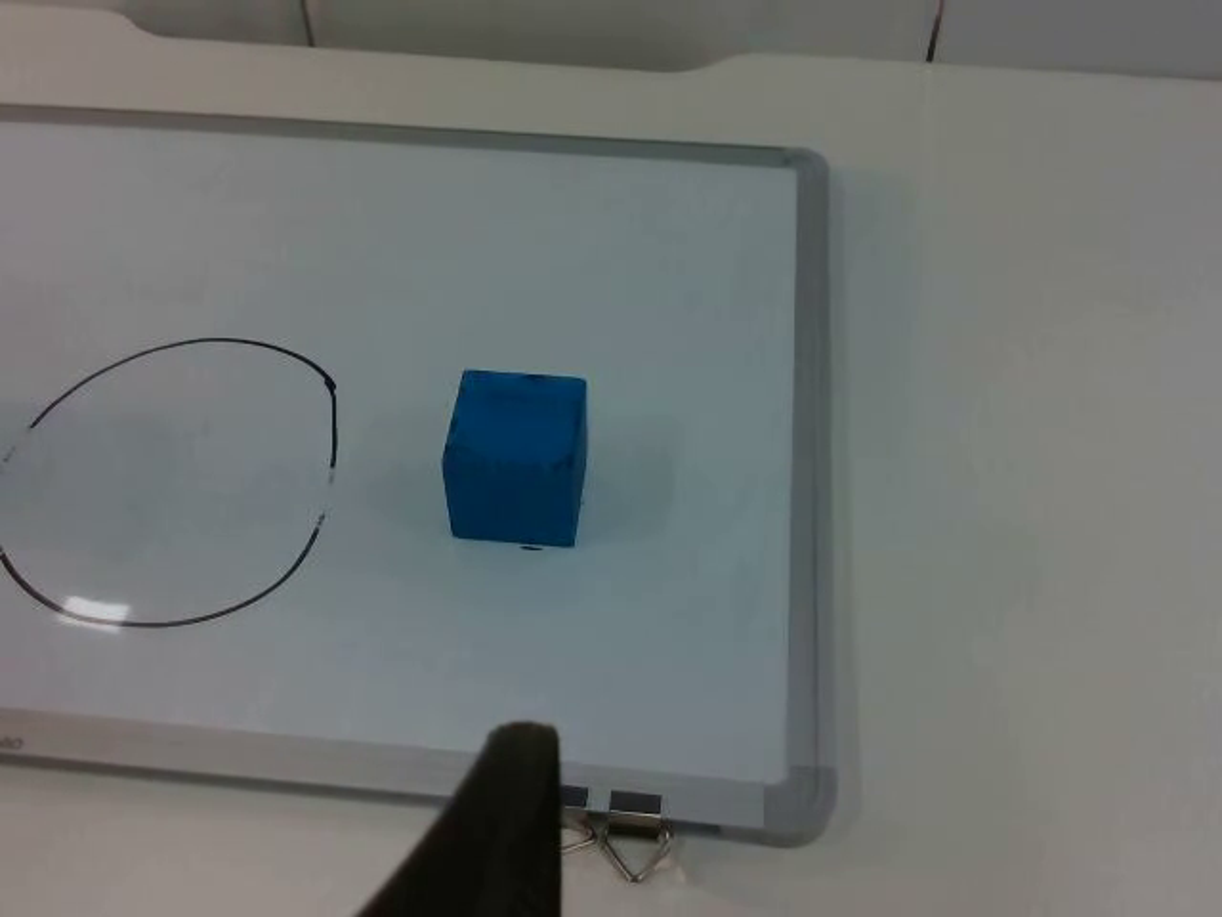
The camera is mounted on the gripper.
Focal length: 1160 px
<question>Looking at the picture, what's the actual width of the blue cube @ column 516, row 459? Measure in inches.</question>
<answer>2.1 in</answer>
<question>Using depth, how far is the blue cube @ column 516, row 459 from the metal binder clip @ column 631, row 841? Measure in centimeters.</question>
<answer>14.0 cm</answer>
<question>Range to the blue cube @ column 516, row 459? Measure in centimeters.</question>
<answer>42.6 cm</answer>
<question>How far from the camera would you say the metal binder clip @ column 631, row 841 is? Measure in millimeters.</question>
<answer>394 mm</answer>
